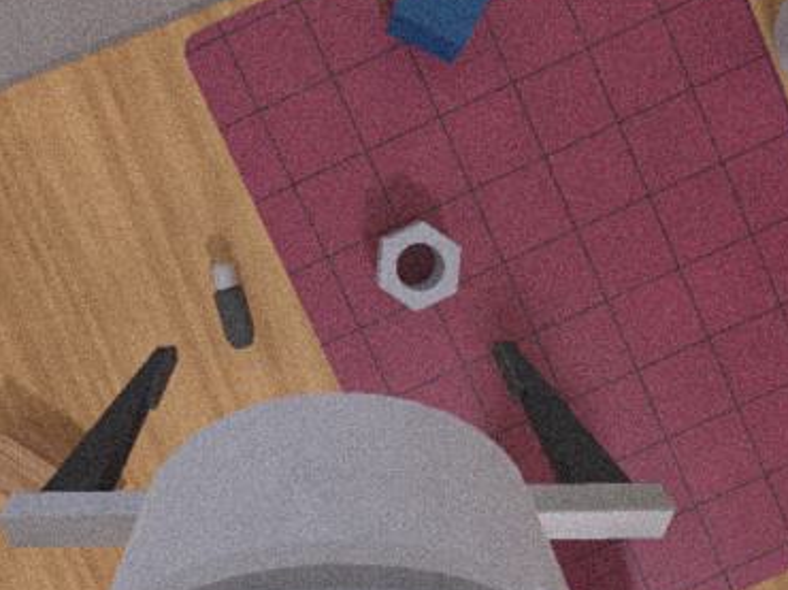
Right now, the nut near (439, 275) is 0.116m from the gripper tips.
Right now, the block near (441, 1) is 0.172m from the gripper tips.
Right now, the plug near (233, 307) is 0.114m from the gripper tips.
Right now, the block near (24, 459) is 0.203m from the gripper tips.
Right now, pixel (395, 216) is 0.127m from the gripper tips.
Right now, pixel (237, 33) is 0.184m from the gripper tips.
